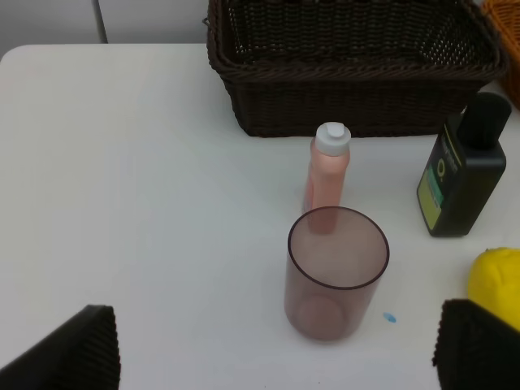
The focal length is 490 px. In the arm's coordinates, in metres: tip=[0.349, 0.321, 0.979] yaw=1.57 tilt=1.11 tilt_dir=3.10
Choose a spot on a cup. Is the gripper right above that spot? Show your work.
Cup: at (335, 272)
Where the gripper would land: below the picture
Offset right in the picture ≈ 0.071 m
Offset up in the picture ≈ 0.141 m
Picture right, in the arm's axes = (cos(yaw), sin(yaw)) = (cos(1.57), sin(1.57)) = (0.001, 1.000)
Picture up, in the arm's axes = (-sin(yaw), cos(yaw)) = (-1.000, 0.001)
Move = offset right × picture right + offset up × picture up = 0.071 × (0.001, 1.000) + 0.141 × (-1.000, 0.001) = (-0.141, 0.071) m
Goal = tip + move = (0.349, 0.321) + (-0.141, 0.071) = (0.208, 0.392) m
Distance to move = √((-0.141)² + 0.071²) = 0.158 m
Lined up (within 0.02 m)? 0.158 ≥ 0.02, so no
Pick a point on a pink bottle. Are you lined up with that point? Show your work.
Pink bottle: at (328, 175)
Where the gripper would land: below the picture
Offset right in the picture ≈ 0.068 m
Offset up in the picture ≈ 0.219 m
Picture right, in the arm's axes = (cos(yaw), sin(yaw)) = (cos(1.57), sin(1.57)) = (0.001, 1.000)
Picture up, in the arm's axes = (-sin(yaw), cos(yaw)) = (-1.000, 0.001)
Move = offset right × picture right + offset up × picture up = 0.068 × (0.001, 1.000) + 0.219 × (-1.000, 0.001) = (-0.219, 0.068) m
Goal = tip + move = (0.349, 0.321) + (-0.219, 0.068) = (0.130, 0.389) m
Distance to move = √((-0.219)² + 0.068²) = 0.229 m
Lined up (within 0.02 m)? 0.229 ≥ 0.02, so no
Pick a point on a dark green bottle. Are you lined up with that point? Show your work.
Dark green bottle: at (461, 175)
Where the gripper would land: below the picture
Offset right in the picture ≈ 0.173 m
Offset up in the picture ≈ 0.215 m
Picture right, in the arm's axes = (cos(yaw), sin(yaw)) = (cos(1.57), sin(1.57)) = (0.001, 1.000)
Picture up, in the arm's axes = (-sin(yaw), cos(yaw)) = (-1.000, 0.001)
Move = offset right × picture right + offset up × picture up = 0.173 × (0.001, 1.000) + 0.215 × (-1.000, 0.001) = (-0.215, 0.173) m
Goal = tip + move = (0.349, 0.321) + (-0.215, 0.173) = (0.134, 0.494) m
Distance to move = √((-0.215)² + 0.173²) = 0.276 m
Lined up (within 0.02 m)? 0.276 ≥ 0.02, so no
